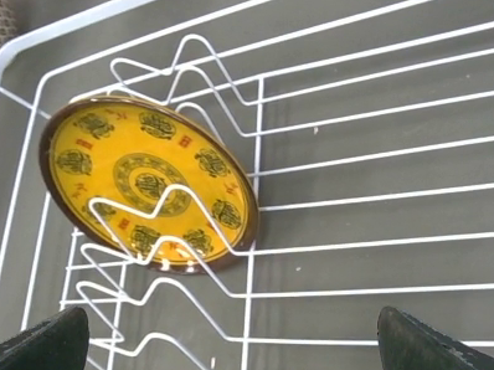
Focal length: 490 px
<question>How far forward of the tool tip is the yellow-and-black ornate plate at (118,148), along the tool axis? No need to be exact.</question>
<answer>Approx. 17 centimeters</answer>
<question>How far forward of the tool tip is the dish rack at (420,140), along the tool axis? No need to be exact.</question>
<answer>Approx. 18 centimeters</answer>
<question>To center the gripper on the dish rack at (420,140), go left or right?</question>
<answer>Right</answer>
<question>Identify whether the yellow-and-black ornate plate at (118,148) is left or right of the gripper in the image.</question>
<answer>Left</answer>
